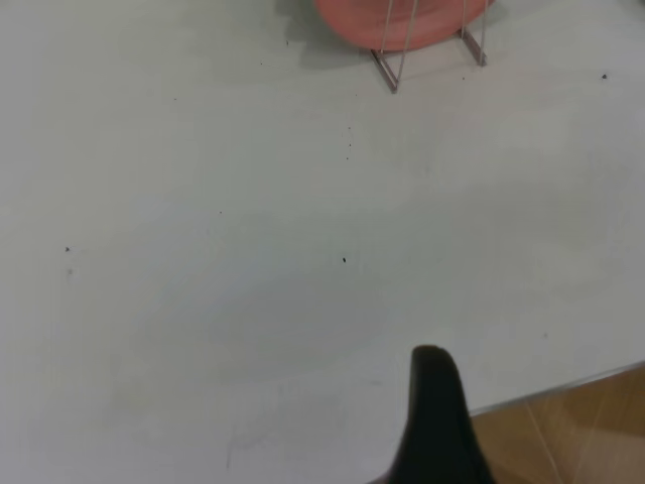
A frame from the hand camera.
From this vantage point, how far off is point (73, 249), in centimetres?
47.9 cm from the camera.
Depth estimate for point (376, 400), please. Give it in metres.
It's roughly 0.419 m from the lens.
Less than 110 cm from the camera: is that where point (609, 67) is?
yes
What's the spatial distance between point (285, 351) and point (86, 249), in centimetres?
Just about 17.7 cm.
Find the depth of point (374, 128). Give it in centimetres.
It's roughly 52.1 cm from the lens.
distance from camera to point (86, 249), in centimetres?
About 47.9 cm from the camera.
